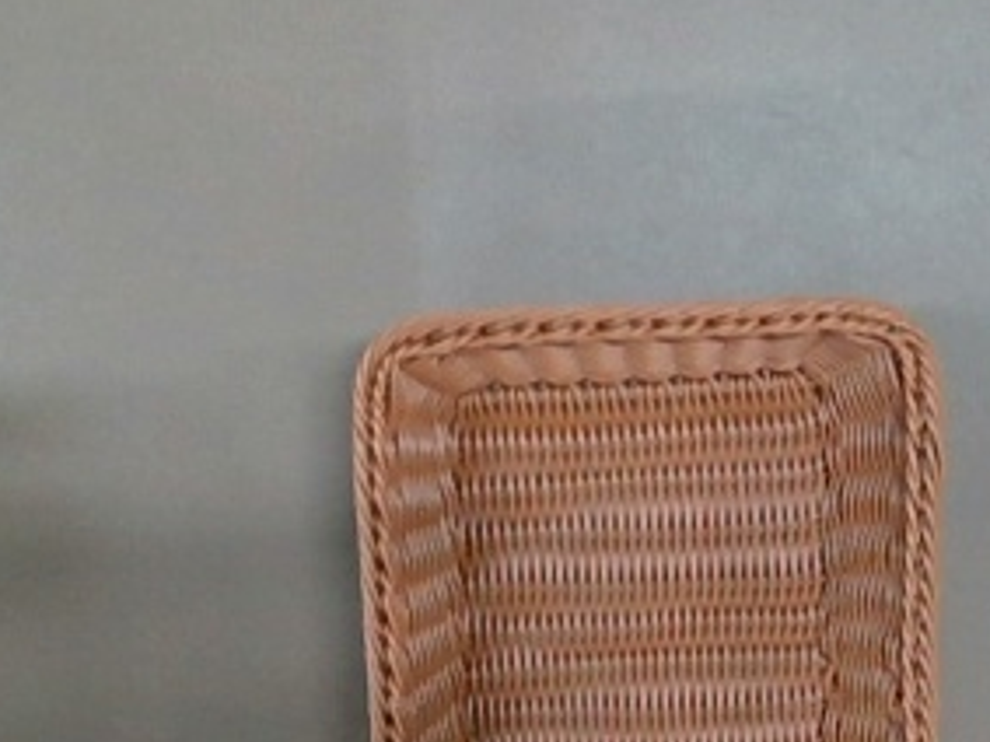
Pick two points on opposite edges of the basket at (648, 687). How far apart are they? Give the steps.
True span ~ 24.1 cm
Edges: (371, 698), (931, 682)
Apparent span = sqrt((931 - 371)**2 + (698 - 682)**2) = 560 px
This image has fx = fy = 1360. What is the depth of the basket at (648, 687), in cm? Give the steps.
Distance = focal length * true span / apparent span = 1360 * 24.1 / 560 = 58.5 cm
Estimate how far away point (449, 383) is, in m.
0.60
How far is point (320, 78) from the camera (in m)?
0.60
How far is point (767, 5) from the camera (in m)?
0.60
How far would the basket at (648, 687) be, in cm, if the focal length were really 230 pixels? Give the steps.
Distance = focal length * true span / apparent span = 230 * 24.1 / 560 = 9.9 cm
